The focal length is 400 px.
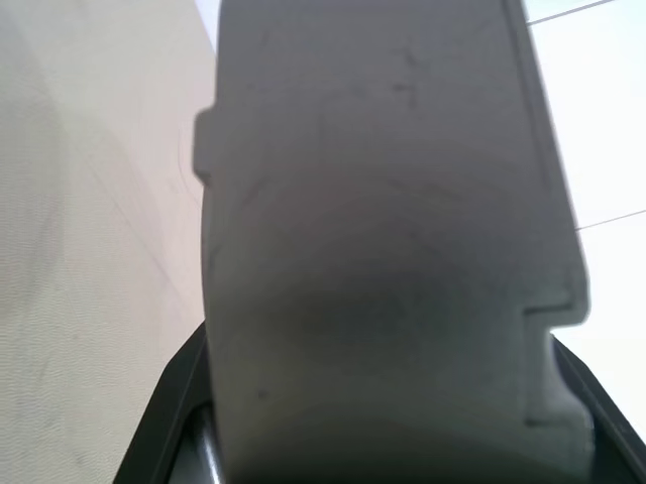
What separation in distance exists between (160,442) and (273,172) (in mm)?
46

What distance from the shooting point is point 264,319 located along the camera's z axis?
0.207 feet

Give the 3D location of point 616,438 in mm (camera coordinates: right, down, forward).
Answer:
(48, 31, 64)

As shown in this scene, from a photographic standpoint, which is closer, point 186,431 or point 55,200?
point 186,431

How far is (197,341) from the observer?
80mm

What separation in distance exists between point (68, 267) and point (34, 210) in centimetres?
3.1

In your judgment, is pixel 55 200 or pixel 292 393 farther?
pixel 55 200

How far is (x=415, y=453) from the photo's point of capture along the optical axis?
0.060 meters

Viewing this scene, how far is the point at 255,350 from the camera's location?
0.063 m

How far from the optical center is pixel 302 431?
6.1cm

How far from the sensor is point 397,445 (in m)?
0.061

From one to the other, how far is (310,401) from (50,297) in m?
0.169

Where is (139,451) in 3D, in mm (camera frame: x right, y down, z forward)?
(-28, 31, 60)

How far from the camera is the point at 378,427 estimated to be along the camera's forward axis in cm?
6.1

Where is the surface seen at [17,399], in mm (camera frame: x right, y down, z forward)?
(-118, 61, 154)

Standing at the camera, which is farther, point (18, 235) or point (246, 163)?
point (18, 235)

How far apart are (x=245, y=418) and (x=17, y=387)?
143 mm

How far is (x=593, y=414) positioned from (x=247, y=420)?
0.059m

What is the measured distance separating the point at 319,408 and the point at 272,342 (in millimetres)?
13

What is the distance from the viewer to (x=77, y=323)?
0.621ft

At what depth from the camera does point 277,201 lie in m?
0.065
